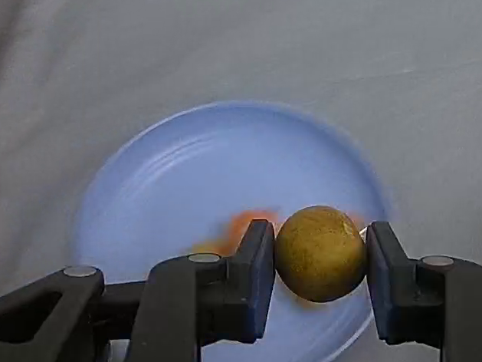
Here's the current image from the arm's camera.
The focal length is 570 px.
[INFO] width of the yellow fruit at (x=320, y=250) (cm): 2.1
